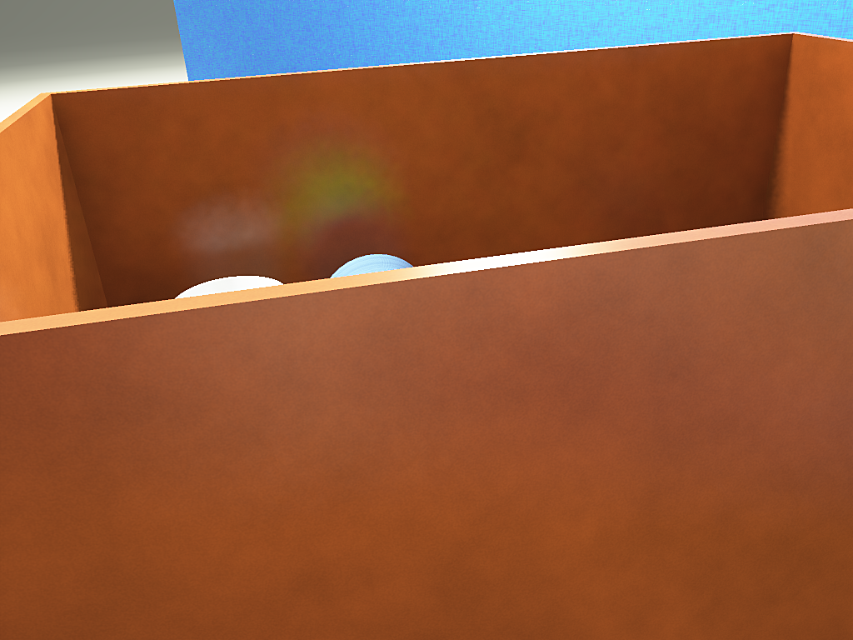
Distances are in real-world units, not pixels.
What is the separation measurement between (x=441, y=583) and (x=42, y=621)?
12.5 centimetres

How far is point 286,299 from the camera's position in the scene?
0.638 feet

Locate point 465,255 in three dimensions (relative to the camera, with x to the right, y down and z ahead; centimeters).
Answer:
(3.4, -5.6, 63.7)

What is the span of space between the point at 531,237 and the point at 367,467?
450mm

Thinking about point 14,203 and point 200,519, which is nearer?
point 200,519

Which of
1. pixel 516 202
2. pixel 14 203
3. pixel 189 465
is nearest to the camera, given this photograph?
pixel 189 465

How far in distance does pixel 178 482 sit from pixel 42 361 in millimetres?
51

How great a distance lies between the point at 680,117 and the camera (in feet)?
2.058

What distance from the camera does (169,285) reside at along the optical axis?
0.589m

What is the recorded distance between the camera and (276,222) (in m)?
0.587

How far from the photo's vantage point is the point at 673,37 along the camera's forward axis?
126.45 inches

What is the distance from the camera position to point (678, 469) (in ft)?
0.838

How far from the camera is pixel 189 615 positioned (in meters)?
0.234

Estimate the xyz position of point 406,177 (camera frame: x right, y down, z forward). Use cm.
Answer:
(-1.6, -11.5, 59.5)

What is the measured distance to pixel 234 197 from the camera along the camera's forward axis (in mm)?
571

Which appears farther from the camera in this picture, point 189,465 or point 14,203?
point 14,203

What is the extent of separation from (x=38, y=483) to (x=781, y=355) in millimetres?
230

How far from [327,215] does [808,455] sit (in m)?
0.414

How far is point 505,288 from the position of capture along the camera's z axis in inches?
8.20

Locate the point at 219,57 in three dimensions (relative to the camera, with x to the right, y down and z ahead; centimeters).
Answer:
(-142.3, -180.7, 506.7)

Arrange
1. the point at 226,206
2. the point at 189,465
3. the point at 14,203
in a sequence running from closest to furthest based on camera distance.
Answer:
the point at 189,465 → the point at 14,203 → the point at 226,206

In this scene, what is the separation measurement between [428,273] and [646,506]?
12.4cm
